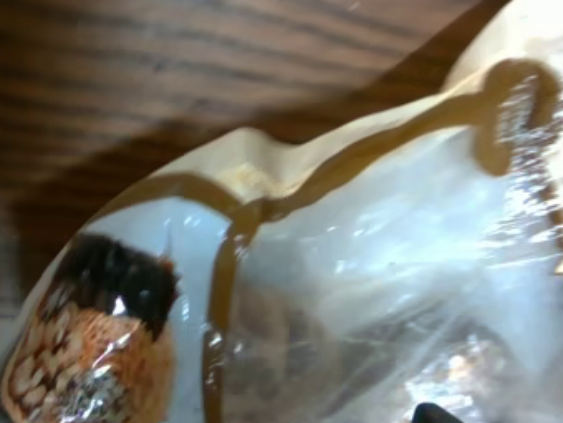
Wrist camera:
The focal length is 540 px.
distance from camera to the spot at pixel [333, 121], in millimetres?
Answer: ~117 millimetres
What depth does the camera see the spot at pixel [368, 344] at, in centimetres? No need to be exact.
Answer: ~11 centimetres
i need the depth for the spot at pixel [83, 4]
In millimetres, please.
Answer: ~91 millimetres
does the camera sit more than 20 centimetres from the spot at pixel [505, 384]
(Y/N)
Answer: N
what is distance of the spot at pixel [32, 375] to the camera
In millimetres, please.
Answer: ~78 millimetres
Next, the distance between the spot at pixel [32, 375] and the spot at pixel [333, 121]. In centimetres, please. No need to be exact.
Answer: ~8 centimetres
